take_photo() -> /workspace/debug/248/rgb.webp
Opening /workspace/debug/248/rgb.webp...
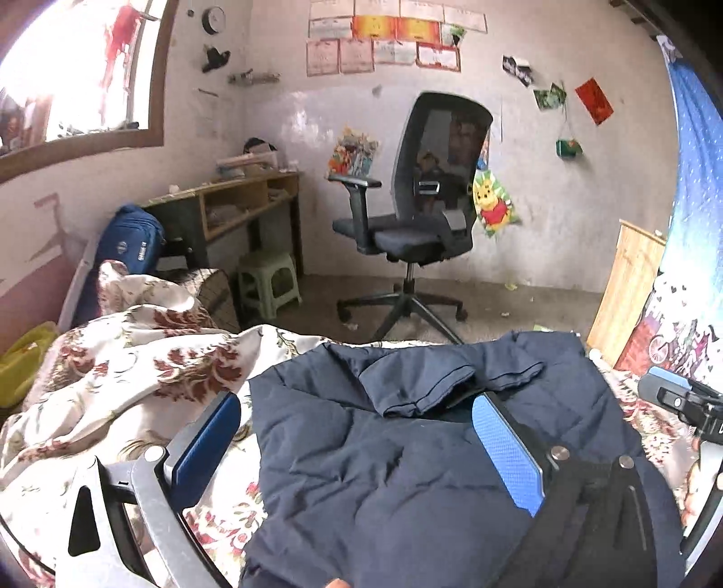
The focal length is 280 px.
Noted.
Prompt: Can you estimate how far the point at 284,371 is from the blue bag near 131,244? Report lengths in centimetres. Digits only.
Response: 57.2

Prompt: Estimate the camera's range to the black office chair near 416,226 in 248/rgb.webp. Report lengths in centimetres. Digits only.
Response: 87.1

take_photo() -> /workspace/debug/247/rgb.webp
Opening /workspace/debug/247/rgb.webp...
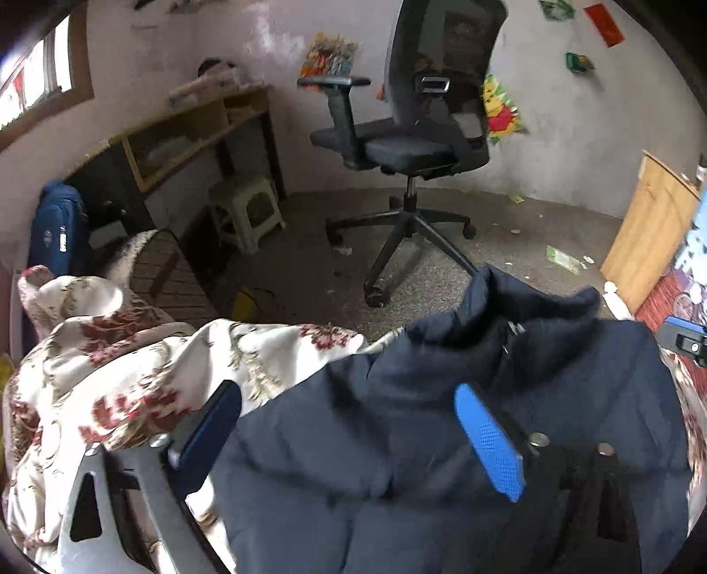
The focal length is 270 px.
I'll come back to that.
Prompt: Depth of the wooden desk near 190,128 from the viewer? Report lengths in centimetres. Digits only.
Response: 57.8

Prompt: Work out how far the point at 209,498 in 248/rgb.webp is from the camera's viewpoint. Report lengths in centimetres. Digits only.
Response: 23.3

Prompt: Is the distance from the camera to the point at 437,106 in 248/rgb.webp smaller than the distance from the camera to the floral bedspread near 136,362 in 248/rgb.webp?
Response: no

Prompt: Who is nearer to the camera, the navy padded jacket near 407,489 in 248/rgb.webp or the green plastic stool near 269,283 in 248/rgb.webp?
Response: navy padded jacket

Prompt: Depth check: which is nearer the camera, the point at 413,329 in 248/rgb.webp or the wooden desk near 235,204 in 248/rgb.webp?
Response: wooden desk near 235,204 in 248/rgb.webp

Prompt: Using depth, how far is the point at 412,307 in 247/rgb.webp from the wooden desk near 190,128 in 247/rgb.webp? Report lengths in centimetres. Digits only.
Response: 93.9

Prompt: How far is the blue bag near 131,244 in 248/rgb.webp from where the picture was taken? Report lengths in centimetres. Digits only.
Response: 52.1

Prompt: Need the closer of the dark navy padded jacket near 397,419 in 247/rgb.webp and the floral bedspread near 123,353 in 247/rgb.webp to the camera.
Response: dark navy padded jacket

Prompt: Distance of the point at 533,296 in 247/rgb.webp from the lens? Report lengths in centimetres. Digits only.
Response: 18.6

